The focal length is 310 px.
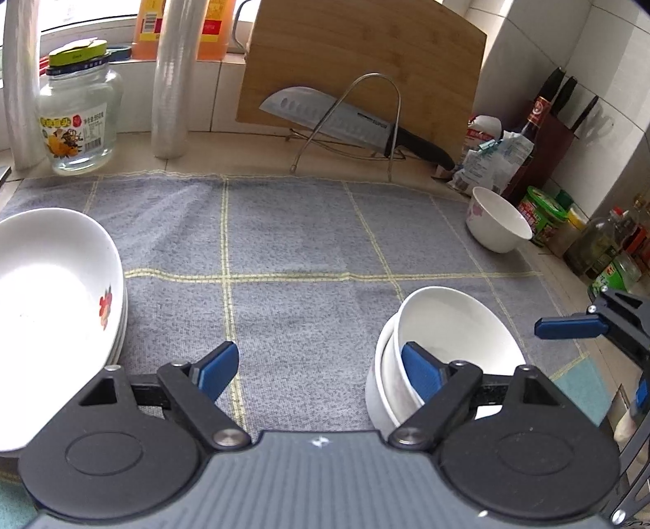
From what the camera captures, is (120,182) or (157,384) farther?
(120,182)

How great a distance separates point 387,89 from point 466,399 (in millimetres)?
391

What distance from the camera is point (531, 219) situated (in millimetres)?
479

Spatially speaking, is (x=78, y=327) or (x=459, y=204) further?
(x=459, y=204)

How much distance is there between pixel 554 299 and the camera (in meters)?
0.377

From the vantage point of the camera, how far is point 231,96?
0.370 m

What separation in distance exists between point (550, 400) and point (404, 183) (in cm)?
42.5

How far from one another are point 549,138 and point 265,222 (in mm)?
580

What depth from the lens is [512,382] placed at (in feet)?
0.262

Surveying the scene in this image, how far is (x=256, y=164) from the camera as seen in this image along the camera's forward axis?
364mm

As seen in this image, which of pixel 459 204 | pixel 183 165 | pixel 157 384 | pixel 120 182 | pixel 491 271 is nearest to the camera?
pixel 157 384

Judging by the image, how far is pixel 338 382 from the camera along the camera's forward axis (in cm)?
20.3

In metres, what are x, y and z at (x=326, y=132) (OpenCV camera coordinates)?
(0.002, -0.165, 0.361)

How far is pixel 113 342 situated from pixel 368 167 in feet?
1.342

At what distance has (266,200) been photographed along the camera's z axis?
0.317 m

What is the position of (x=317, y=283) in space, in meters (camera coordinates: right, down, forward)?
(-0.006, 0.016, 0.260)

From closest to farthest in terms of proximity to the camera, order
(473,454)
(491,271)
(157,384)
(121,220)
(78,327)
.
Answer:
(473,454) < (157,384) < (78,327) < (121,220) < (491,271)

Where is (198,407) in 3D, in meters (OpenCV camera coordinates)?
(-0.033, 0.037, 0.069)

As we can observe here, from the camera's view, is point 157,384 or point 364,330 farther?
point 364,330

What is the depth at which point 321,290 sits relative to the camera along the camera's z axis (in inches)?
10.07

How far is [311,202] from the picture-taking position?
13.32 inches

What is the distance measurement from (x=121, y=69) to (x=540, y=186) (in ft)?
2.594

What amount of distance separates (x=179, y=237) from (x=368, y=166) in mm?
311
